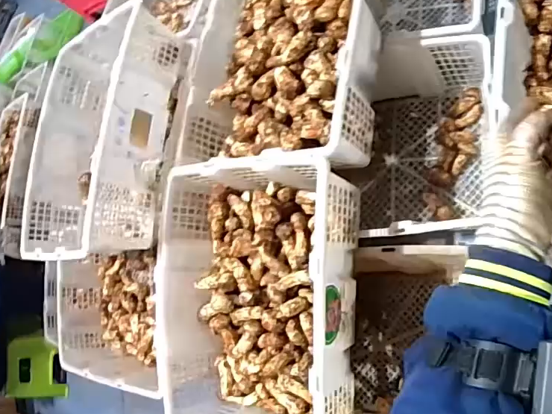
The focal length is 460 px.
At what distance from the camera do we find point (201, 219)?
2.913 feet

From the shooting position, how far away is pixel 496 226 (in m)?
0.310

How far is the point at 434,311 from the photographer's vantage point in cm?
32.5

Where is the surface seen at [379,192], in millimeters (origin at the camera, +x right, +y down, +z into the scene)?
(216, -31, 945)

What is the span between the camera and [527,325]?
27.6 cm

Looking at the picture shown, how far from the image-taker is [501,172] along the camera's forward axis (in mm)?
320

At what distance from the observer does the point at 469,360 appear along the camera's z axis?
29.2cm

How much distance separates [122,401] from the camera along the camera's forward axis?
1.464 metres

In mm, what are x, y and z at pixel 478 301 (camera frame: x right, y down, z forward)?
(144, 67, 297)

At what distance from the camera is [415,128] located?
0.921 metres

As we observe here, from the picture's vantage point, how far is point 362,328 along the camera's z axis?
91.7cm

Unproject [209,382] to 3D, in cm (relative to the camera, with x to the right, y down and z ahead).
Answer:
(-14.9, 33.1, 85.9)
